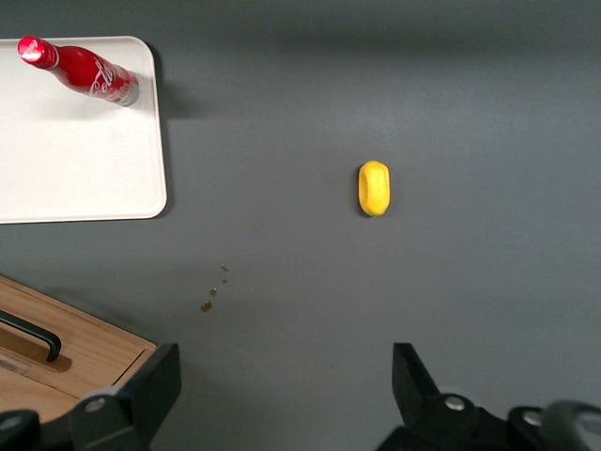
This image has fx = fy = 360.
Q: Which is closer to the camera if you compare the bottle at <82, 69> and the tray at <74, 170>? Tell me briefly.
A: Looks like the bottle.
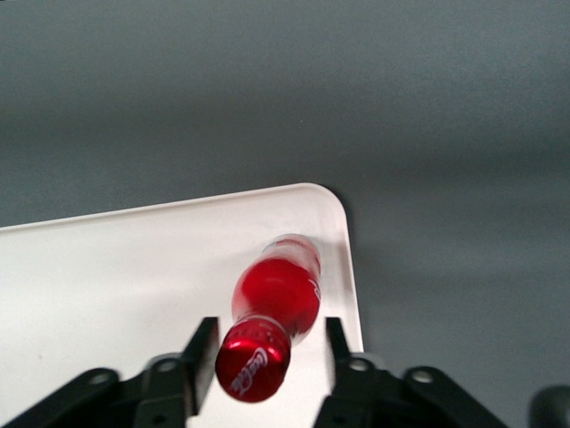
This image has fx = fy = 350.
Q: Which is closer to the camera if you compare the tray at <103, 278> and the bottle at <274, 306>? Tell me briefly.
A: Looks like the bottle.
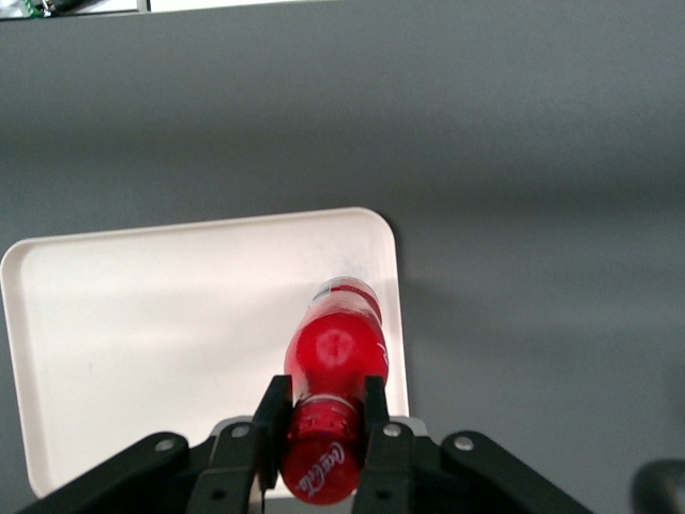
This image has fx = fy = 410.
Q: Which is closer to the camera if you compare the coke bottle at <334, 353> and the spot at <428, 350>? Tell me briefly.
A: Looks like the coke bottle at <334, 353>.
